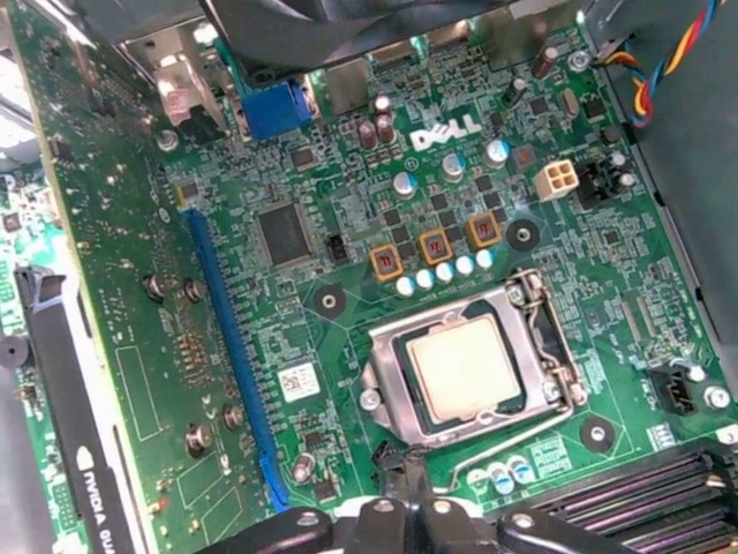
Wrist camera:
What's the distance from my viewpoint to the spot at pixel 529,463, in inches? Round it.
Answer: About 6 in.
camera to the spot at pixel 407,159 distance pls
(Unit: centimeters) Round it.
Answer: The spot at pixel 407,159 sits about 17 cm away.
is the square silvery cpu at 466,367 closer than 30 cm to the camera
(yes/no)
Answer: yes
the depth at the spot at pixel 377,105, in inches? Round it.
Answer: Looks like 6 in.
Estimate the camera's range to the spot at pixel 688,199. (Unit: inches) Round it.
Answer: 7 in, roughly.
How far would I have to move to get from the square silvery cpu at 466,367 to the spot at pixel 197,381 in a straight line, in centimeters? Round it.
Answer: The distance is about 9 cm.
